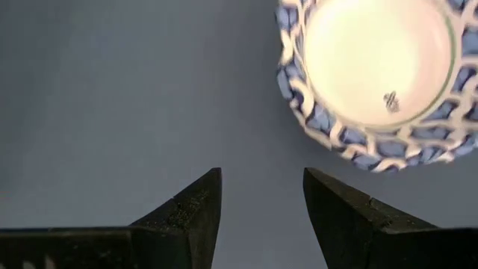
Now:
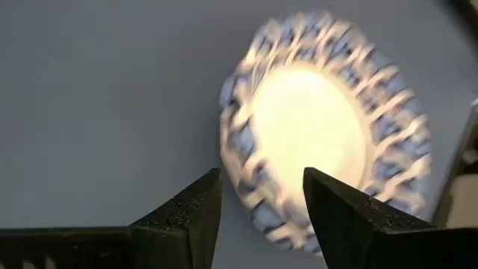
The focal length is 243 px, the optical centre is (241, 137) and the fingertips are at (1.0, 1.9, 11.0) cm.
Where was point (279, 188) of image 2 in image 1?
[365, 141]
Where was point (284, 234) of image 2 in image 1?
[387, 165]
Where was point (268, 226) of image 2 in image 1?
[369, 165]
